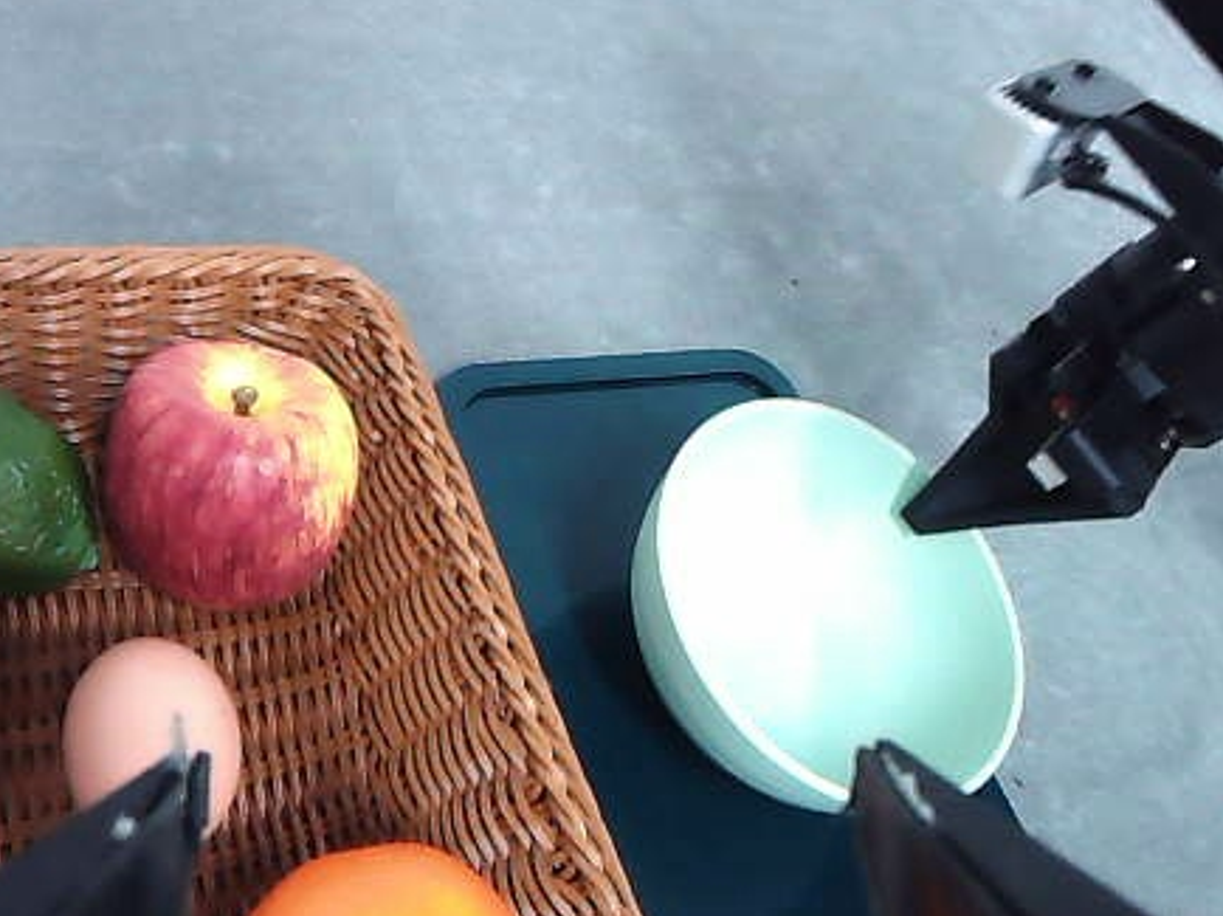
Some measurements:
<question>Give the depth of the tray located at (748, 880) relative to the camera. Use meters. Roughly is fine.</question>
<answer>0.41 meters</answer>
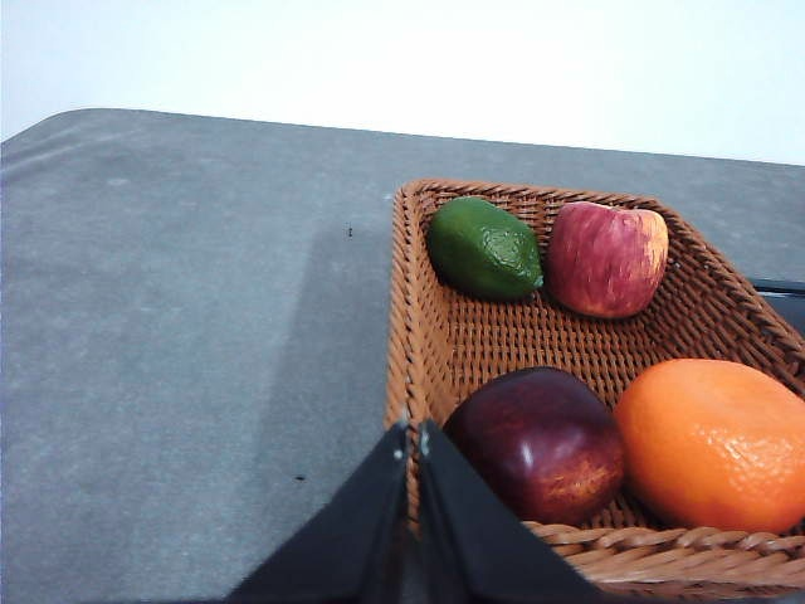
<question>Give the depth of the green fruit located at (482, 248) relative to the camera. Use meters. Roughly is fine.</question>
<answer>0.35 meters</answer>
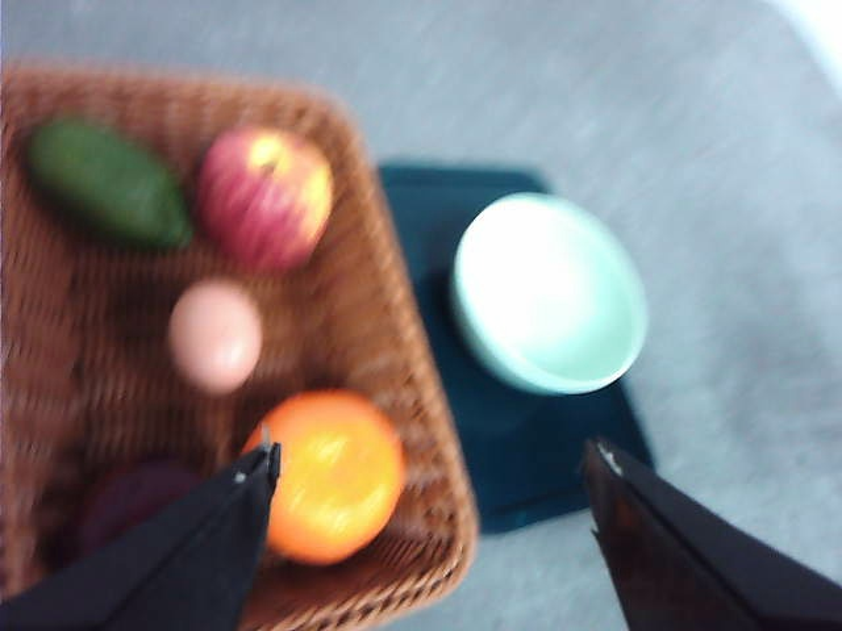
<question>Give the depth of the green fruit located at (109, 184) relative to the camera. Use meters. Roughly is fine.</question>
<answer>0.29 meters</answer>
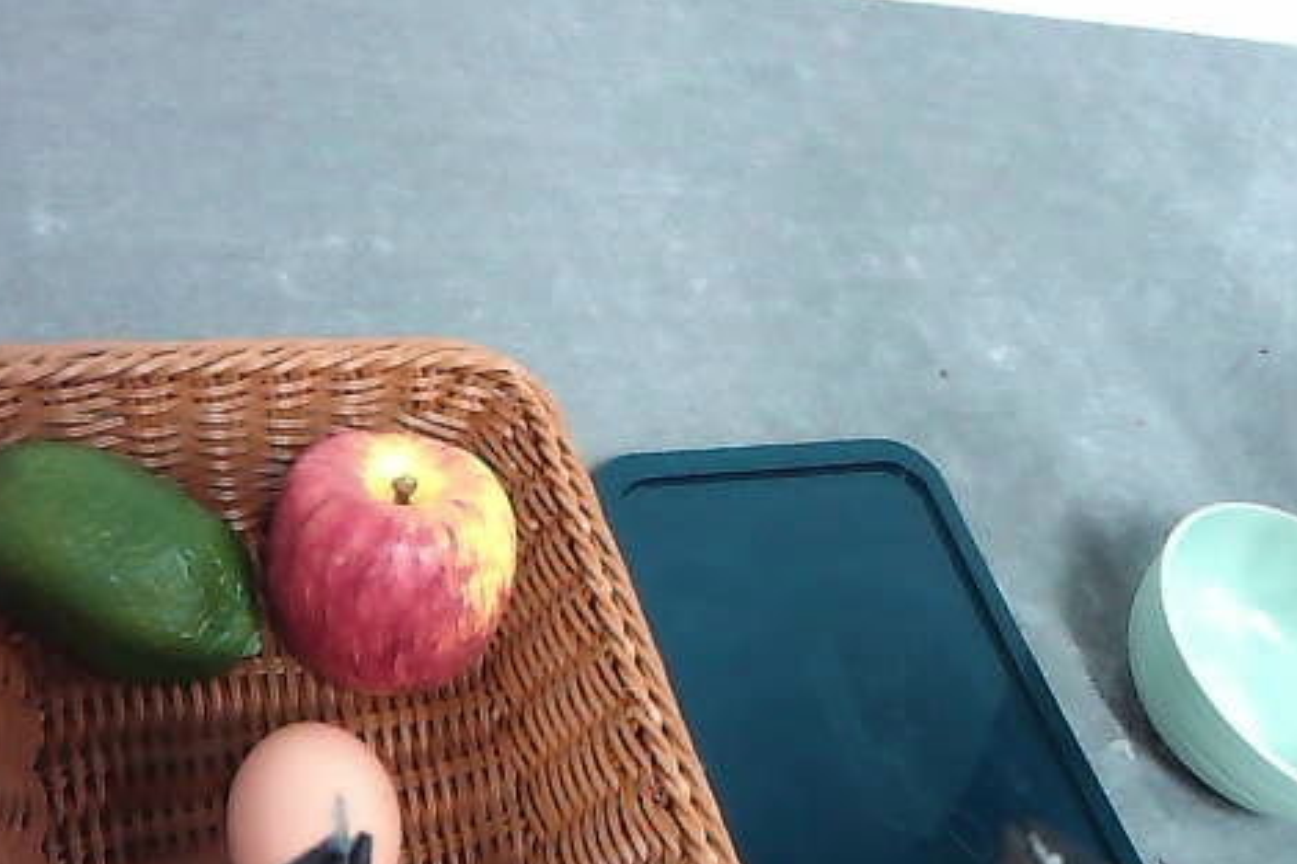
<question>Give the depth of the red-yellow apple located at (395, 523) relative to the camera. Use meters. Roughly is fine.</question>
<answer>0.34 meters</answer>
